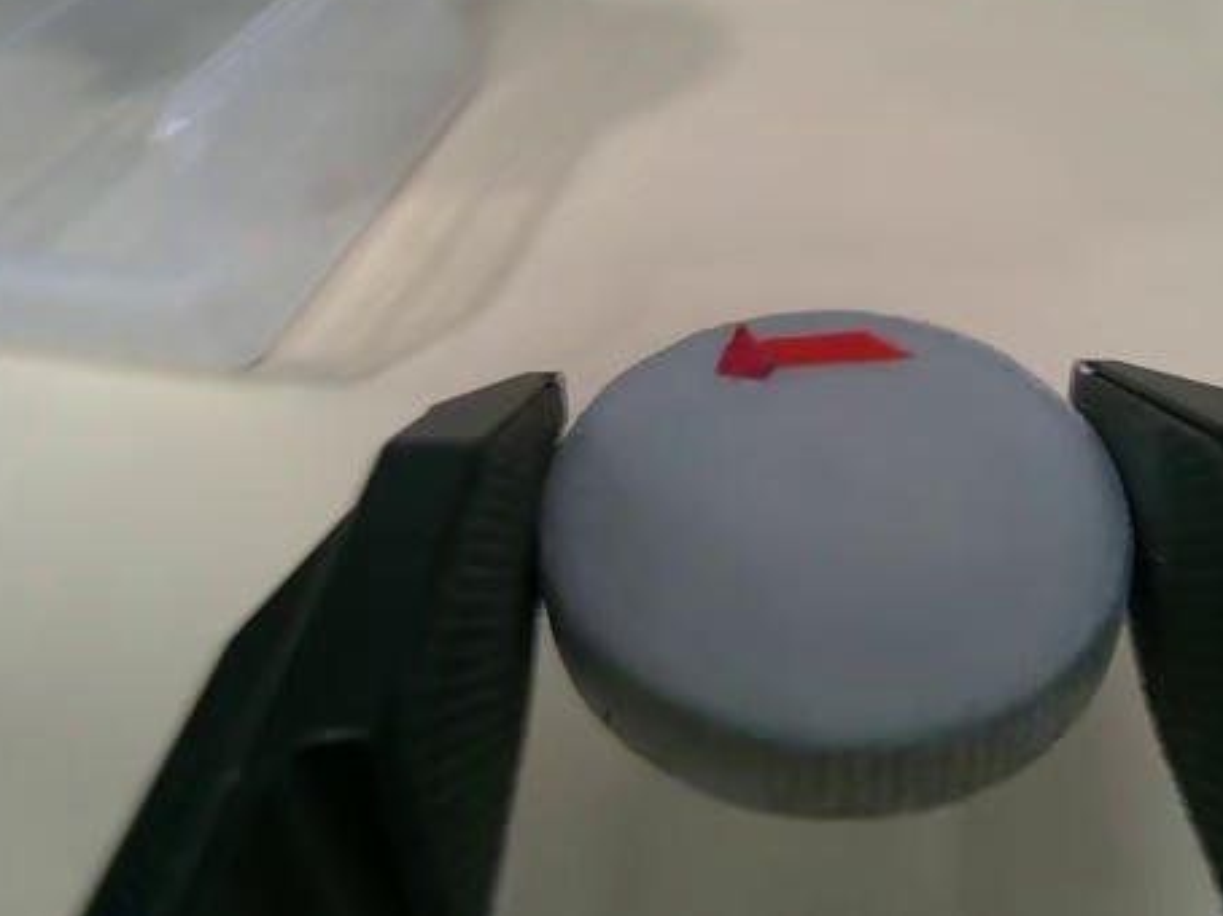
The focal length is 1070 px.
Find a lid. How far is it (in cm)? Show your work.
Pixel: (833, 550)
Opposite edges: (542, 564), (1130, 564)
Size in pixels = 1130 - 542 = 588 px
Physical size: about 4.5 cm
Distance = focal length * physical size / size in pixels = 1070 * 4.5 / 588 = 8.2 cm
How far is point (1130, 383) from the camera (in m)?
0.090
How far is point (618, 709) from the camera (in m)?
0.076
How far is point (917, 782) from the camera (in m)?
0.071
